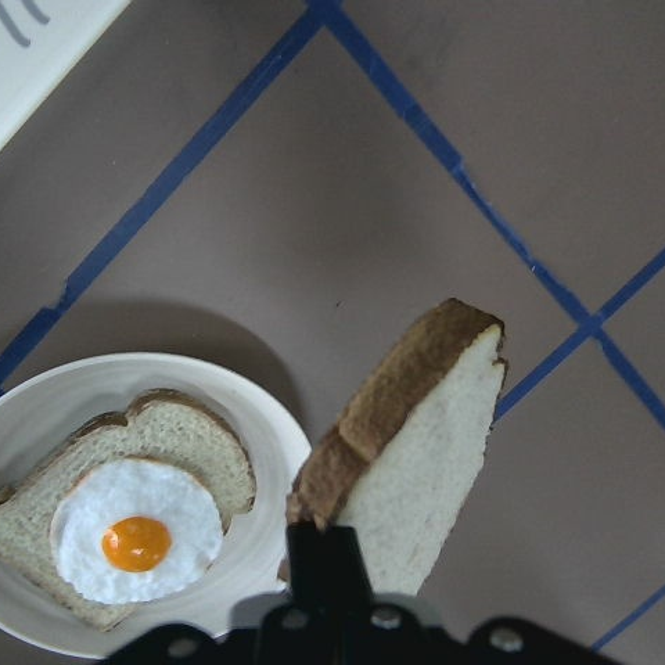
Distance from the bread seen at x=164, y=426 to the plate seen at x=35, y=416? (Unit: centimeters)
Roughly 6.4 centimeters.

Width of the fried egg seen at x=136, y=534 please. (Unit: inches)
Around 3.5 inches, I'd say.

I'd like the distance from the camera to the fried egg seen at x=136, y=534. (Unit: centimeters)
Estimated at 33.6 centimeters.

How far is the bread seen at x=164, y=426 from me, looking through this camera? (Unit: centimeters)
33.1 centimeters from the camera.

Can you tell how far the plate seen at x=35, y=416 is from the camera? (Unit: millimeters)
Roughly 322 millimeters.

